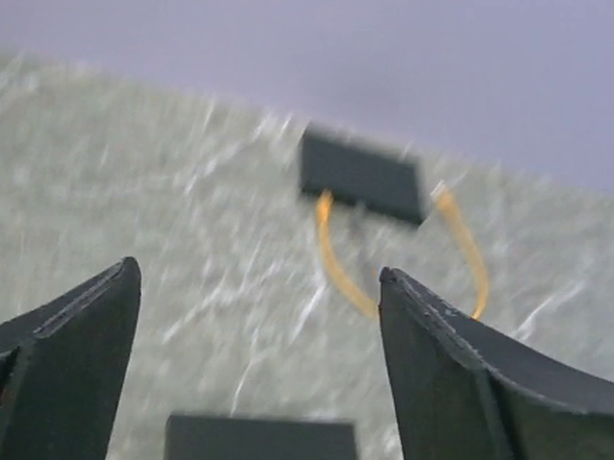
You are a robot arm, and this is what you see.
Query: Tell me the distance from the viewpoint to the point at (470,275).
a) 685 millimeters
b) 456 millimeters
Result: a
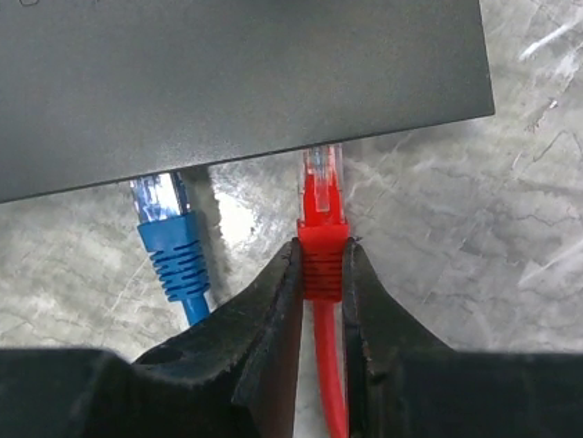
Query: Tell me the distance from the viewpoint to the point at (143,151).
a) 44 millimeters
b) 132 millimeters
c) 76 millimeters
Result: b
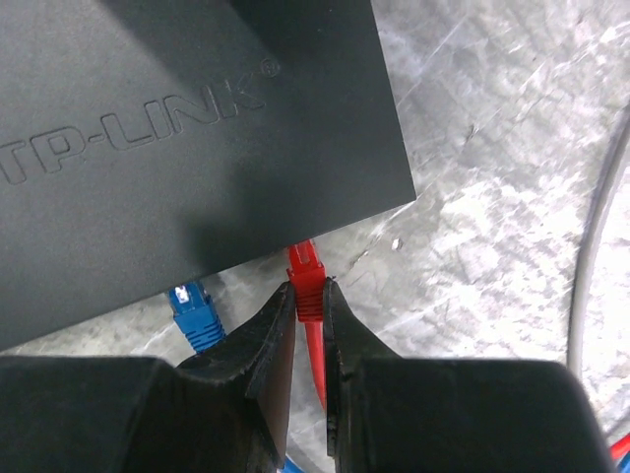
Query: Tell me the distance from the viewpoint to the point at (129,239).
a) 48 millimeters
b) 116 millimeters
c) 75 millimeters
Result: b
